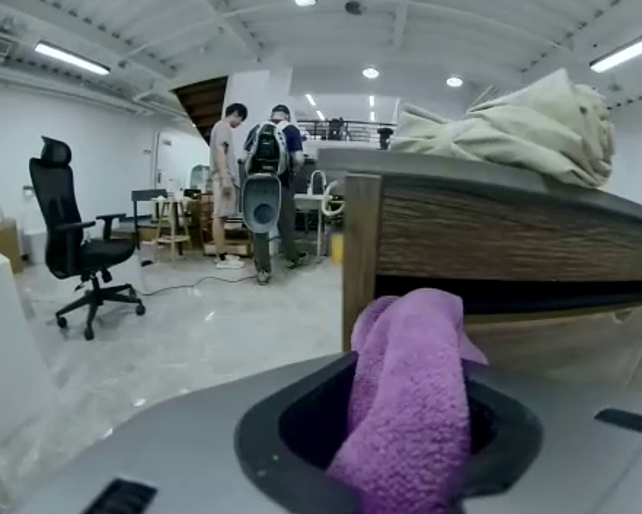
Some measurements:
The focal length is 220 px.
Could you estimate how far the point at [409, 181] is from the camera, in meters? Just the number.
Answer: 0.10
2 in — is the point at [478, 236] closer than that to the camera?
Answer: no
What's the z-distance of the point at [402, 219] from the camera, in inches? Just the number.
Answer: 4
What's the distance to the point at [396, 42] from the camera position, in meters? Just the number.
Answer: 1.81
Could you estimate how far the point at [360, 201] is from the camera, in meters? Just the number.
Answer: 0.11
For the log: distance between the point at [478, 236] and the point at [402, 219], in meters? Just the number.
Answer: 0.04
